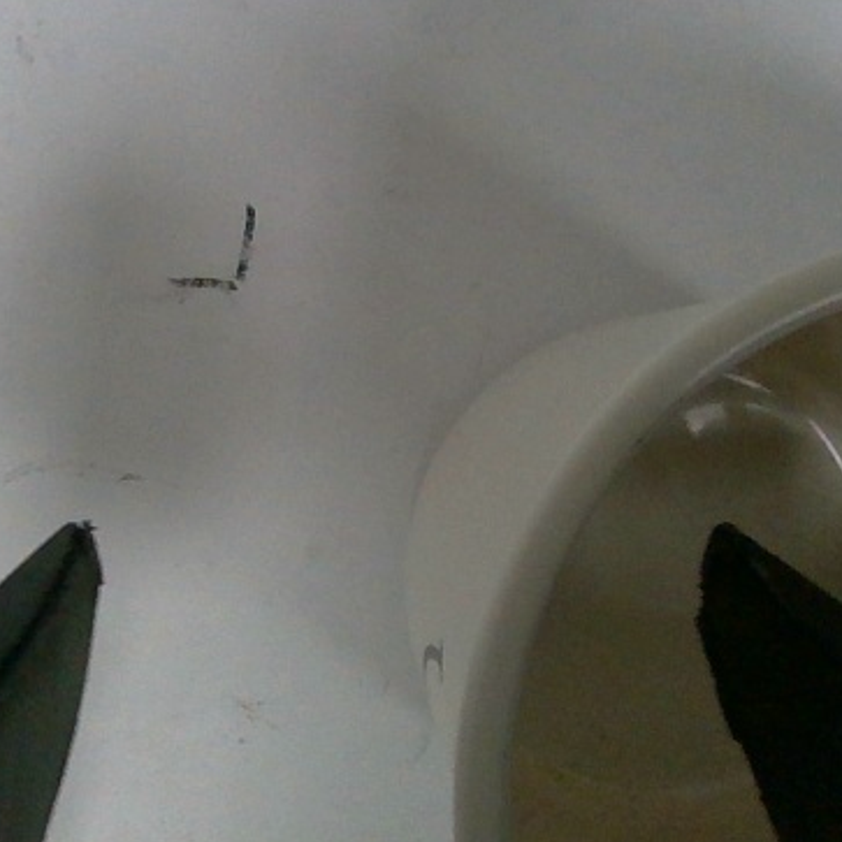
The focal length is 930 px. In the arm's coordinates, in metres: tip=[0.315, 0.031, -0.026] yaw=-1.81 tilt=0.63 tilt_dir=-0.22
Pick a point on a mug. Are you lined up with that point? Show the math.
Mug: at (553, 534)
Spot straight below the gripper: (348, 496)
Gap right in the picture ≈ 0.015 m
Gap up in the picture ≈ 0.002 m
Picture right, in the arm's axes = (cos(yaw), sin(yaw)) = (cos(-1.81), sin(-1.81)) = (-0.237, -0.972)
Picture up, in the arm's axes = (-sin(yaw), cos(yaw)) = (0.972, -0.237)
Move = gap right * picture right + gap up * picture up = 0.015 * (-0.237, -0.972) + 0.002 * (0.972, -0.237) = (-0.002, -0.015) m
Goal = tip + move = (0.315, 0.031) + (-0.002, -0.015) = (0.313, 0.016) m
Distance to move = sqrt((-0.002)^2 + (-0.015)^2) = 0.015 m
Lined up (within 0.02 m)? 0.015 < 0.02, so yes
